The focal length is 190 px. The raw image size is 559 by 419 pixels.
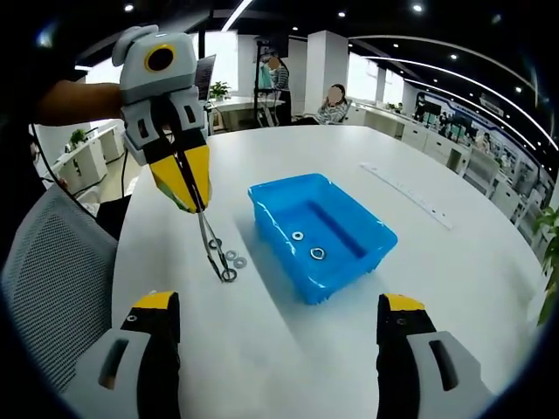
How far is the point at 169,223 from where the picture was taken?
10.18 inches

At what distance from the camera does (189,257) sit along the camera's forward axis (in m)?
0.213

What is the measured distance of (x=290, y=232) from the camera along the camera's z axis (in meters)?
0.254

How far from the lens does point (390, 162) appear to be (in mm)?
515

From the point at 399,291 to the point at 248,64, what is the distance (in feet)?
15.221

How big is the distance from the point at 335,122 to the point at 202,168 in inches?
88.96

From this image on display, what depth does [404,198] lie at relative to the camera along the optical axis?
0.347m

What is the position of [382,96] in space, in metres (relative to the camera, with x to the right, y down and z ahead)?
(3.166, -3.658, 4.271)

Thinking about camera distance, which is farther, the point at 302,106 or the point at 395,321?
the point at 302,106

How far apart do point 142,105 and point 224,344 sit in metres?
0.236

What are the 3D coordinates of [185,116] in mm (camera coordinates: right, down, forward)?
(-85, -86, 132)

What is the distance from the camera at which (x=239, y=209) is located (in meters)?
0.295

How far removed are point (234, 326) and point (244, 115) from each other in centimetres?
288.1

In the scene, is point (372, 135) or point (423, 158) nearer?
point (423, 158)

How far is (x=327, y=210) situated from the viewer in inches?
11.13

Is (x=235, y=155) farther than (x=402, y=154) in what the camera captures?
No

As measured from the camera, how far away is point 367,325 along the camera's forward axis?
0.151m

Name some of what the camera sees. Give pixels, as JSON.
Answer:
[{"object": "tweezers", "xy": [211, 240]}, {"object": "container", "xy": [367, 253]}]
